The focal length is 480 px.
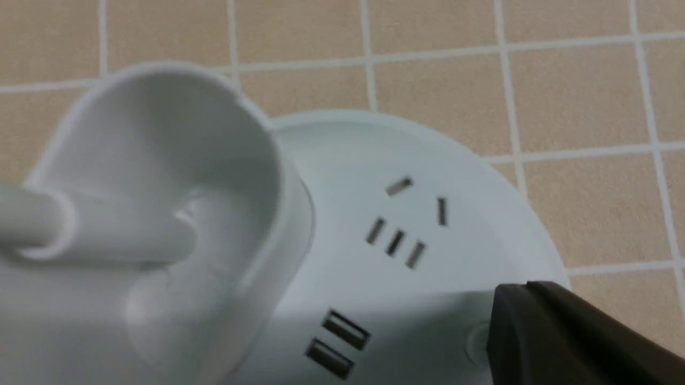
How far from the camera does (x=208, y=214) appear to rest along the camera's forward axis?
12.6 centimetres

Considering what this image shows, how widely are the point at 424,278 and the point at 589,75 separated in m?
0.090

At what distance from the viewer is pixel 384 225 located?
124 mm

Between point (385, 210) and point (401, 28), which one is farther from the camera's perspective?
point (401, 28)

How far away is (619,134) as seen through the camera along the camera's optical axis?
154mm

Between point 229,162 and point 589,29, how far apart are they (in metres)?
0.124

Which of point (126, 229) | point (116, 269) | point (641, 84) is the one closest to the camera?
point (126, 229)

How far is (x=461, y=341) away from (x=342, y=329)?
0.098 ft

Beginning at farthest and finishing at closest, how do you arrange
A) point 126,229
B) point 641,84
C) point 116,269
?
point 641,84, point 116,269, point 126,229

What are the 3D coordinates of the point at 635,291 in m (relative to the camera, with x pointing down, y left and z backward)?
(0.029, -0.089, -0.149)

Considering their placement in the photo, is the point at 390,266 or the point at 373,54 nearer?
the point at 390,266

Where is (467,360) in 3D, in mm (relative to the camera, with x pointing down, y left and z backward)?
(40, -31, -121)

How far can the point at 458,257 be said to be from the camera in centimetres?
12.3

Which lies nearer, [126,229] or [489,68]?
[126,229]

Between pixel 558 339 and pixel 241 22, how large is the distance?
0.435 ft

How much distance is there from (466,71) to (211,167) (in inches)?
3.48

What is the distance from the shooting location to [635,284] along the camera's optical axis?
0.149 m

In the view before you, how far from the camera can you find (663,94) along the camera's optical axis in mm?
155

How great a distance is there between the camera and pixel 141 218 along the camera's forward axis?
10.1 cm

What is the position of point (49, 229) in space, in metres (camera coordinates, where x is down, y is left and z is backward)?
(0.005, 0.045, -0.074)

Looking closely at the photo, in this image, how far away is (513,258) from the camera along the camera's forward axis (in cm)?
12.3

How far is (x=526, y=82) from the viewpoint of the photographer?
0.157 meters

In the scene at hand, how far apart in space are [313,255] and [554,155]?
3.36 inches
